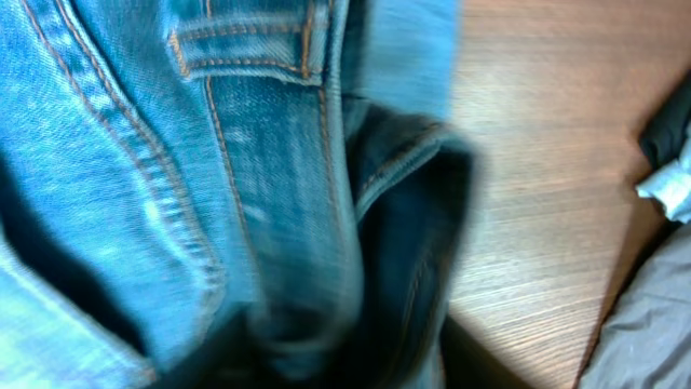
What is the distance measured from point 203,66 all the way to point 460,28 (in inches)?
6.20

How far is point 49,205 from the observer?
17.5 cm

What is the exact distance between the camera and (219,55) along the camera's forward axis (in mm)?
162

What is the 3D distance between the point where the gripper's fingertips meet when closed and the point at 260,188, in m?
0.084

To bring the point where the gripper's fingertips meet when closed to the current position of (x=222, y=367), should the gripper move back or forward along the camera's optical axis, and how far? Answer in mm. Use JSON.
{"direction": "back", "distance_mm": 30}

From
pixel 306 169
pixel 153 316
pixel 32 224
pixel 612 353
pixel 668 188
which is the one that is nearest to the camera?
pixel 306 169

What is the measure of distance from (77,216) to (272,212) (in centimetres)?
10.9

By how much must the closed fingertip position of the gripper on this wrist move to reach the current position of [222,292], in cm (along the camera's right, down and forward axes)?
(-7.2, 2.3, 11.0)

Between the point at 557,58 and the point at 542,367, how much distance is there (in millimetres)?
289

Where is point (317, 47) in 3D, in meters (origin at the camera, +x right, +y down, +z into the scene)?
(-0.013, -0.070, 0.164)

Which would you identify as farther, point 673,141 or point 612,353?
point 612,353

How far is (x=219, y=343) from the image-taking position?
70mm

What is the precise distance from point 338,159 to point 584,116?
0.230 m

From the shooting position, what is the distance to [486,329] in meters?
0.304

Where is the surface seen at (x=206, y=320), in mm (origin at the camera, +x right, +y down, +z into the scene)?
(-84, 75, 208)

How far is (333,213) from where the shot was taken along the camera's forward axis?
0.141m

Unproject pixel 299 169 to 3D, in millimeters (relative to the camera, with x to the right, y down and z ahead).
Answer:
(-20, -11, 153)

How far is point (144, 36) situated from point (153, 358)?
0.178 meters

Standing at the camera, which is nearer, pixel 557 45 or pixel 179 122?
pixel 179 122

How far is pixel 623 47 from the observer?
264 millimetres

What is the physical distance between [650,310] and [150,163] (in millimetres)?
456

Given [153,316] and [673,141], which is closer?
[153,316]

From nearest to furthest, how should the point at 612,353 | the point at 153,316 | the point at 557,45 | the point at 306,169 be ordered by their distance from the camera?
1. the point at 306,169
2. the point at 153,316
3. the point at 557,45
4. the point at 612,353

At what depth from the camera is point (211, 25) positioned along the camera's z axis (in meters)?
0.162

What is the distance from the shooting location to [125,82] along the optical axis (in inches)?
6.61

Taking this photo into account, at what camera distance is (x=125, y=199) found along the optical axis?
0.602 ft

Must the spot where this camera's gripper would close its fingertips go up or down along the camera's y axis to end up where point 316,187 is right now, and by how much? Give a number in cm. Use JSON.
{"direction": "up", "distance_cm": 3.7}
